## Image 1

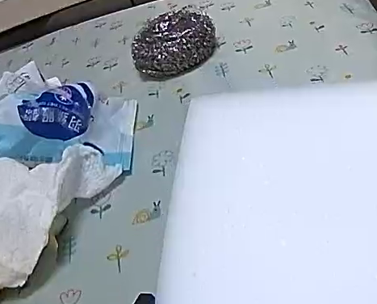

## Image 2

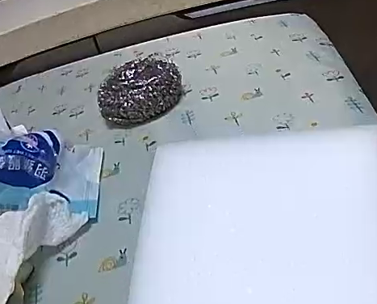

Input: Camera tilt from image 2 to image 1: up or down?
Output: Down
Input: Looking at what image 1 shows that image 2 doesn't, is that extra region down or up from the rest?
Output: Down
